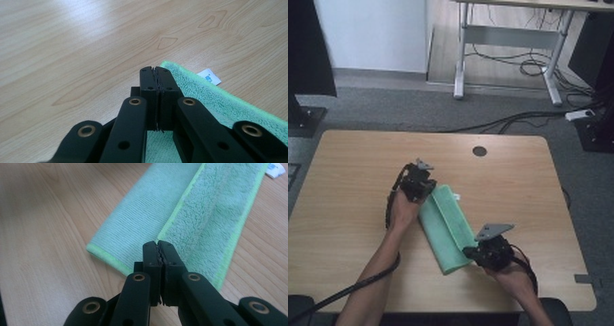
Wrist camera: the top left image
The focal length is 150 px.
### Range to the spot at pixel (140, 10) in cm? Roughly is fine. Number only.
21

### For this image, determine the depth of the spot at pixel (221, 99). [cm] Roughly is fine. Number only.
14

### Which object has the greater depth, the spot at pixel (257, 24) or the white tag seen at (209, 77)?
spot at pixel (257, 24)

### If I'm looking through this camera, how far away is the spot at pixel (194, 121) in cm? Roughly is fine. Number only.
6

### Camera-to-spot at pixel (238, 79) range in cm? Roughly is fine. Number only.
16

### Could you estimate how far the spot at pixel (101, 39) is from the camera in cm? Roughly is fine. Number only.
18

